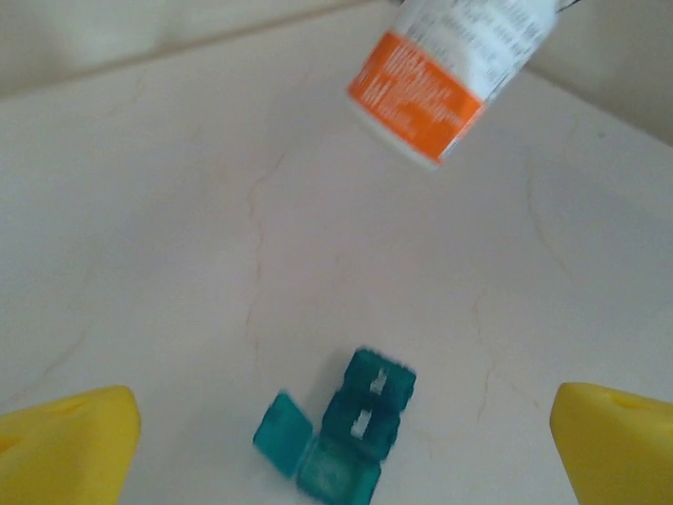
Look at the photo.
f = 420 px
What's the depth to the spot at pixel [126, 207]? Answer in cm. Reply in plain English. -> It's about 32.8 cm away.
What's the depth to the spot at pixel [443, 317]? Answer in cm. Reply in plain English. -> It's about 30.5 cm away.
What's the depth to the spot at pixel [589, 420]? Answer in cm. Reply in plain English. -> It's about 8.0 cm away.
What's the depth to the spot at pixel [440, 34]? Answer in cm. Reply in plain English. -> It's about 12.2 cm away.
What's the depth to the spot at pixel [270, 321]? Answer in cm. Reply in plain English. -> It's about 28.3 cm away.
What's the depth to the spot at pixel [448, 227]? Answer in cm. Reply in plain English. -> It's about 36.5 cm away.
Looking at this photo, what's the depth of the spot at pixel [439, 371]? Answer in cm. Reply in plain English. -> The camera is 27.6 cm from the spot at pixel [439, 371].
